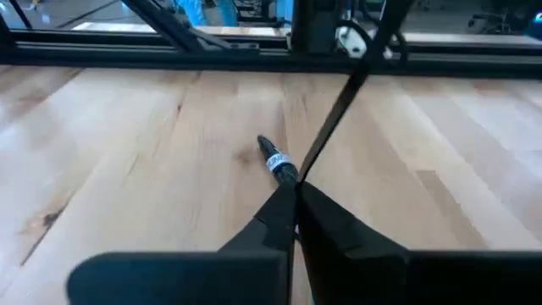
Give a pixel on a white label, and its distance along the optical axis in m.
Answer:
(277, 161), 0.186 m

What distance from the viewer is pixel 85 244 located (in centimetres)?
14.1

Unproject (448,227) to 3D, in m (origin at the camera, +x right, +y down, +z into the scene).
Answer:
(0.103, 0.043, 0.156)

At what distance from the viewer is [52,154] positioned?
0.643 ft

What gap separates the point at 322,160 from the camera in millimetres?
203

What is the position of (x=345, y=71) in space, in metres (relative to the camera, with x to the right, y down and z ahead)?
(0.090, -0.097, 0.327)

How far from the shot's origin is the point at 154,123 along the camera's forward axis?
23.5 centimetres

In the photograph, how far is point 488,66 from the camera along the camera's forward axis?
12.66 inches

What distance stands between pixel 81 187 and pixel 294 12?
26.9 cm

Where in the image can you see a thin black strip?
[340, 101]

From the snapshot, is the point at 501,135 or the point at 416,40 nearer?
the point at 501,135

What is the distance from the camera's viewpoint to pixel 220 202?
0.547 ft

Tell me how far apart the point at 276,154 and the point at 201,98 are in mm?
122

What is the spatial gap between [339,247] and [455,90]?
0.33 metres

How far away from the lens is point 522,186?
0.605ft

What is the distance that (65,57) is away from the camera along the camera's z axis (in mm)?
315

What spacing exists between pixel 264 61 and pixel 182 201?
0.698 feet

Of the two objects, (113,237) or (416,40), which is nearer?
(113,237)
